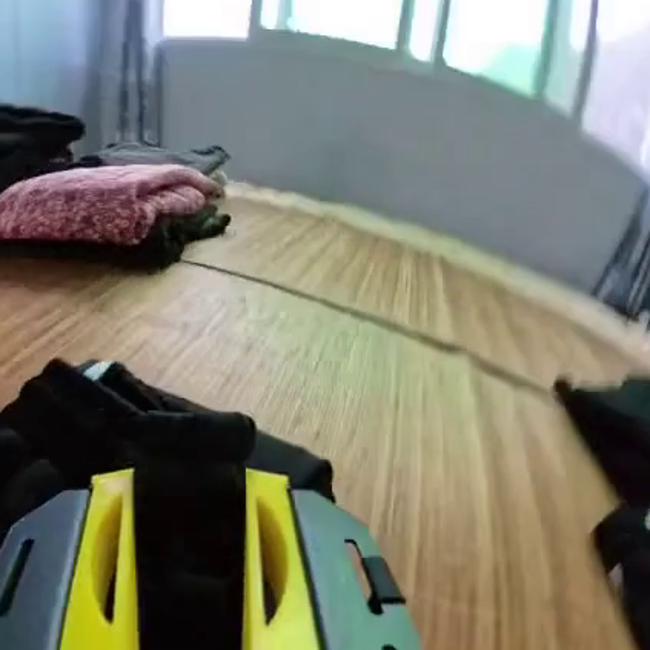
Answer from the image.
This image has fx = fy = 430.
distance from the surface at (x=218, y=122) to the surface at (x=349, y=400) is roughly 2.24 m
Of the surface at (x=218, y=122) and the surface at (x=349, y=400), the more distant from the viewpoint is the surface at (x=218, y=122).
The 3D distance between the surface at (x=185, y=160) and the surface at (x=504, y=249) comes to 1.62 m.
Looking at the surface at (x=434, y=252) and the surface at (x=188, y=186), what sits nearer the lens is the surface at (x=188, y=186).
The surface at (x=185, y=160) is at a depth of 1.22 m.
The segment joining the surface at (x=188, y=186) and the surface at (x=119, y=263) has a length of 0.25 m.
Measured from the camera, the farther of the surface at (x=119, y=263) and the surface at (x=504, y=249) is the surface at (x=504, y=249).
